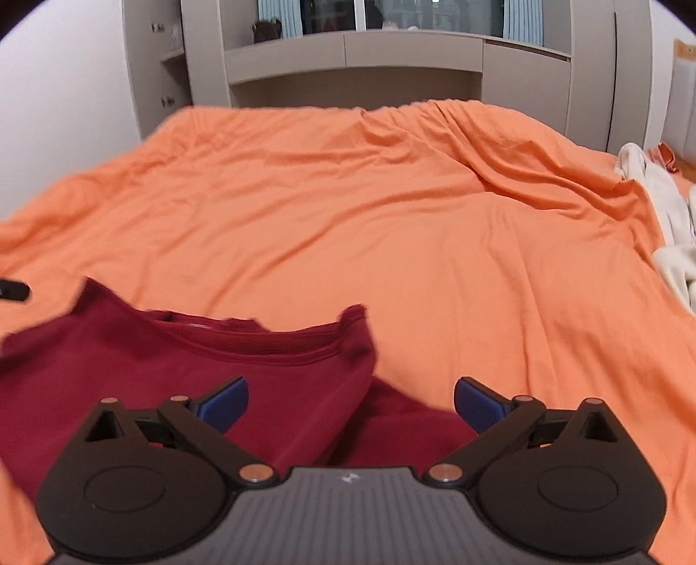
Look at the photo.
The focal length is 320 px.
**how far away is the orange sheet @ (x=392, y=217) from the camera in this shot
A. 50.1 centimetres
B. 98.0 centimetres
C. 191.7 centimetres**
A

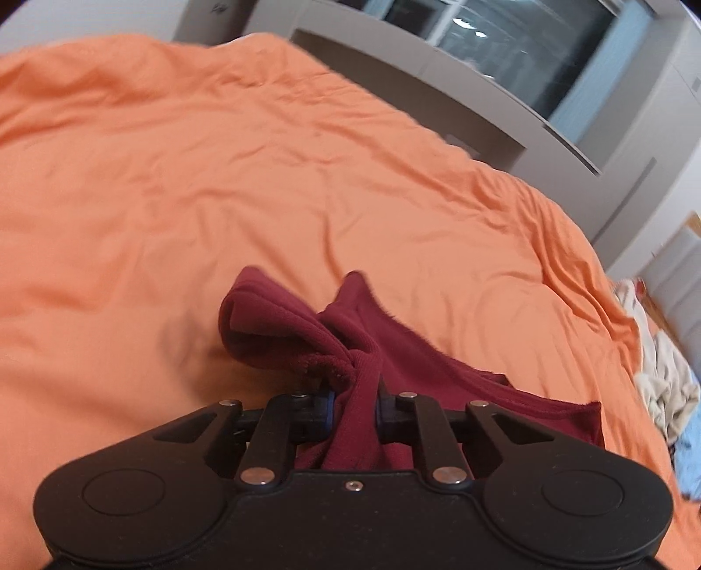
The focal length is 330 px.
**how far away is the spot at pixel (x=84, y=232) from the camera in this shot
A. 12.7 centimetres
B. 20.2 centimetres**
B

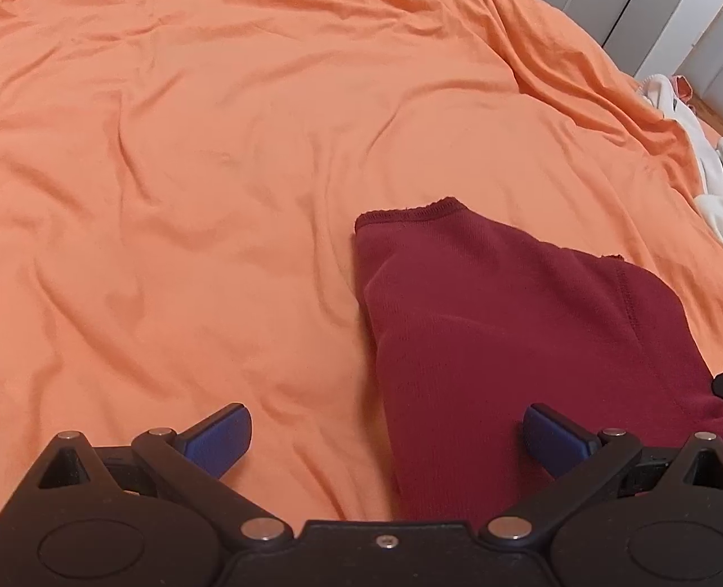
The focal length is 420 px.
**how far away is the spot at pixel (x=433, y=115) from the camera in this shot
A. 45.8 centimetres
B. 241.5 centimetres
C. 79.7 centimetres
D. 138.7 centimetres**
A

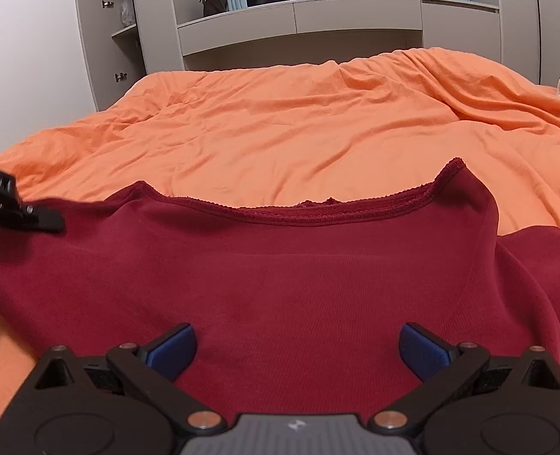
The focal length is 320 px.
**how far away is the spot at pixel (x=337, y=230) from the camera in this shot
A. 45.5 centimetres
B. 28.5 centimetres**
B

